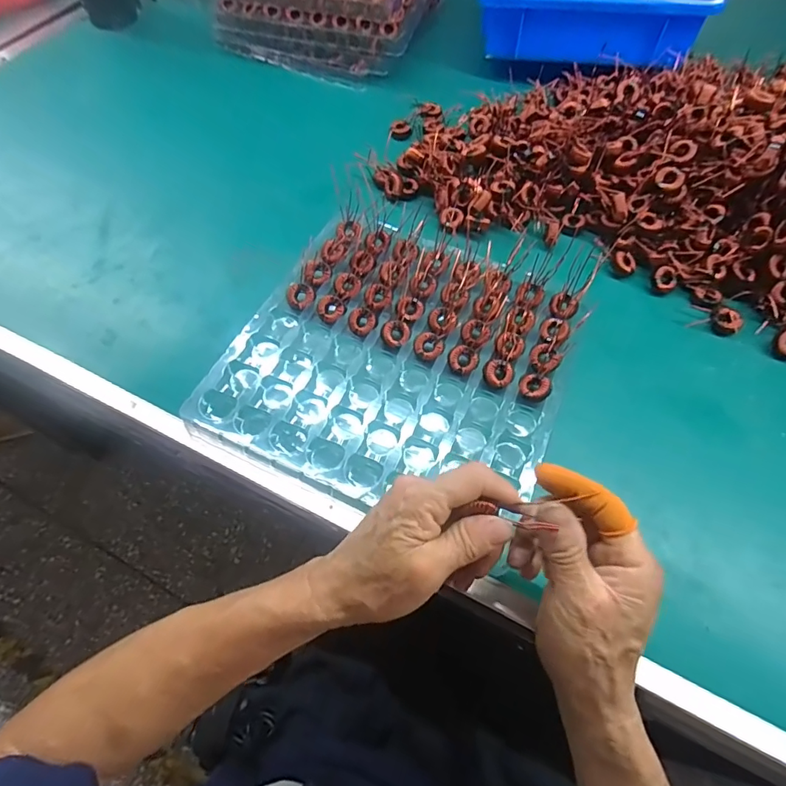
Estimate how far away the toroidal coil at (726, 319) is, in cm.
46.8
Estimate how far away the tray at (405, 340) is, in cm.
42.7
